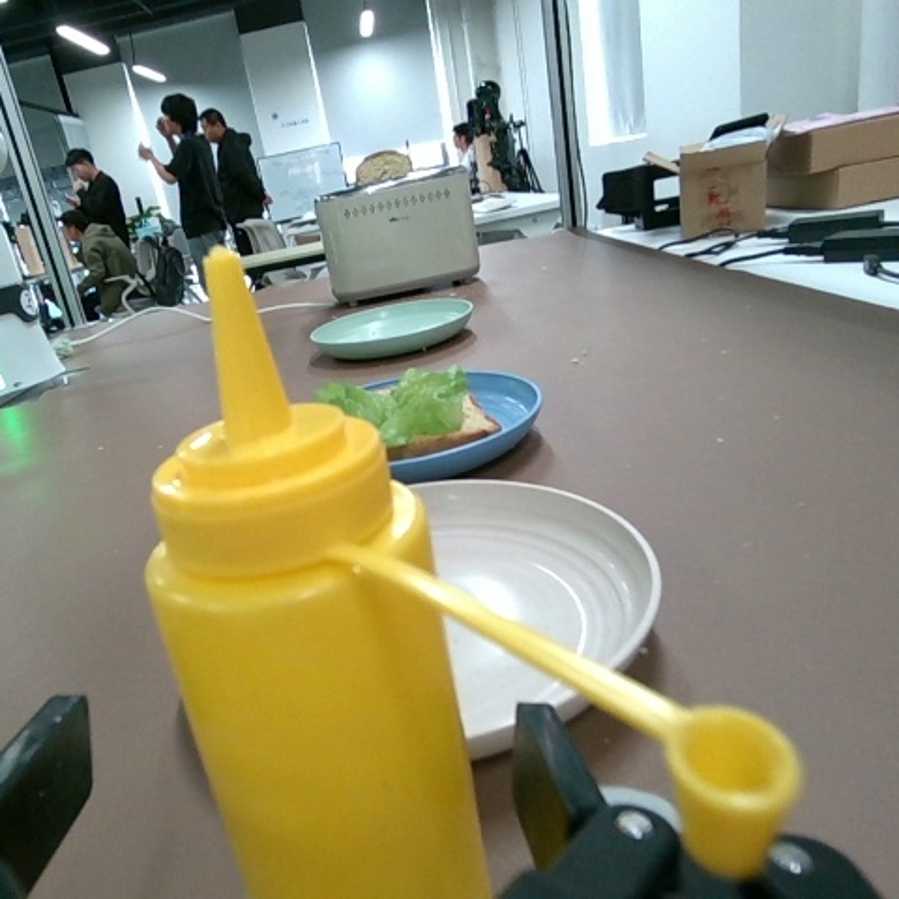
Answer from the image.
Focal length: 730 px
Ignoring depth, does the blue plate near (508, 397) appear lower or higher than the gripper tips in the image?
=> In the image, the blue plate near (508, 397) appears higher than the gripper tips.
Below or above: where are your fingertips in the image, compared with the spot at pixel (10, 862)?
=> The fingertips appear above the spot at pixel (10, 862) in the image.
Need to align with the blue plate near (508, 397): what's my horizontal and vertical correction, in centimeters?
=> The move is 13.0cm right and 5.6cm up.
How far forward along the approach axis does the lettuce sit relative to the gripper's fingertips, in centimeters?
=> I'd say 34.2cm.
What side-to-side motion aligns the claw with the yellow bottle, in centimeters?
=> I'd say 0.4cm right.
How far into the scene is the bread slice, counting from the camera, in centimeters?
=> The camera is 48.9cm from the bread slice.
